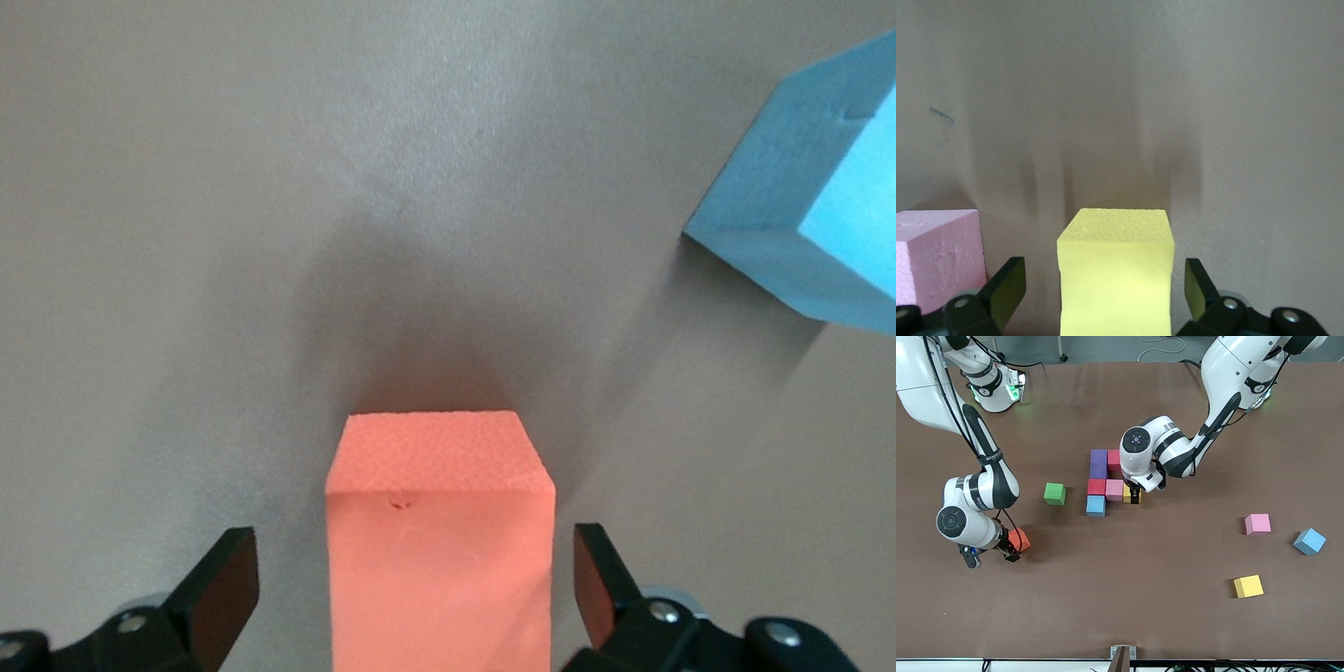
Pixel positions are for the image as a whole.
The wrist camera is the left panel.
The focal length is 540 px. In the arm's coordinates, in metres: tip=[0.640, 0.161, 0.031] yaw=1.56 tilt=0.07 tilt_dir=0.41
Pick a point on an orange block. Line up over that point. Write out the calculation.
Orange block: pixel (437, 553)
Where the gripper would land: (415, 535)
Gap right in the picture ≈ 0.007 m
Gap up in the picture ≈ 0.008 m (as if seen from straight overhead; perspective puts the point's pixel below the landing spot)
Picture right, in the arm's axes = (cos(yaw), sin(yaw)) = (cos(1.56), sin(1.56)) = (0.011, 1.000)
Picture up, in the arm's axes = (-sin(yaw), cos(yaw)) = (-1.000, 0.011)
Move = gap right × picture right + gap up × picture up = 0.007 × (0.011, 1.000) + 0.008 × (-1.000, 0.011) = (-0.008, 0.007) m
New position = tip + move = (0.640, 0.161) + (-0.008, 0.007) = (0.632, 0.168) m
Length of the move = √((-0.008)² + 0.007²) = 0.011 m
Lined up before the move (within 0.02 m)? 0.011 < 0.02, so yes
